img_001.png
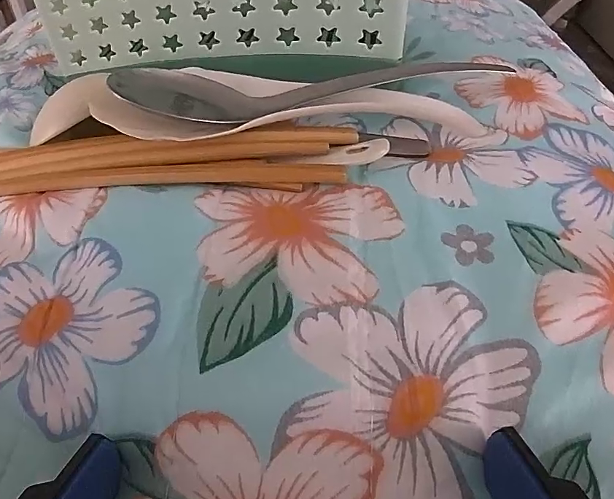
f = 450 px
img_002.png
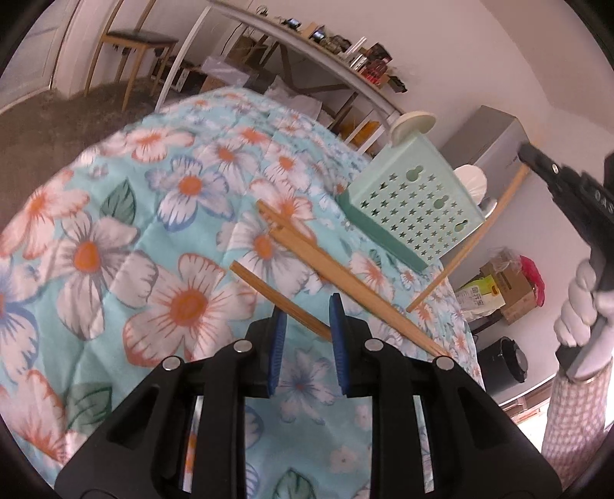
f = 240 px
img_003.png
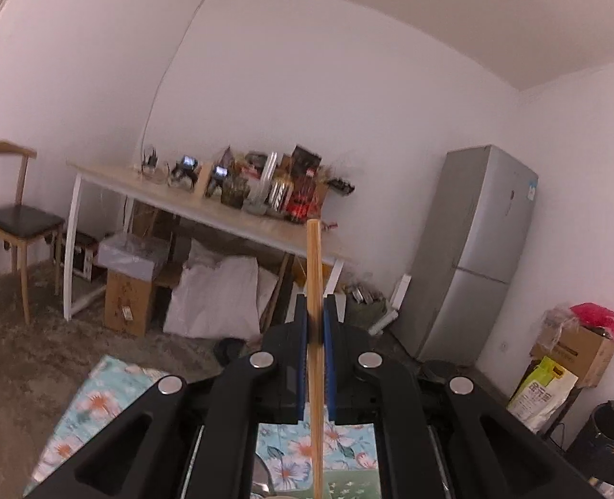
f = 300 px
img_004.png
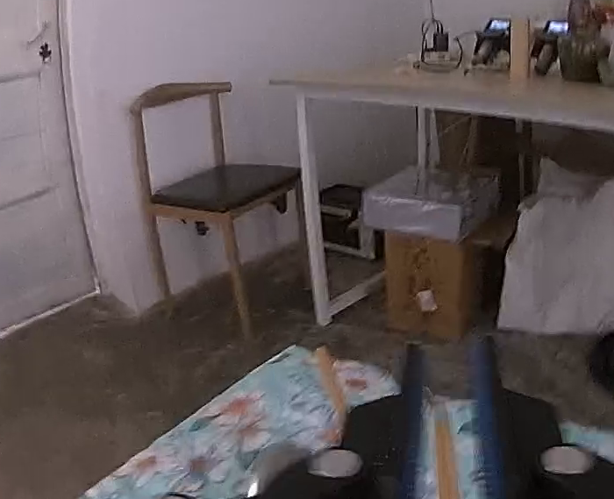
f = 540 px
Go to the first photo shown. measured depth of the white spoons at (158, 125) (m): 0.154
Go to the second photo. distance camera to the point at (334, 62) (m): 0.800
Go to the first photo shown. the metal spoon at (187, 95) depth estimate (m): 0.167
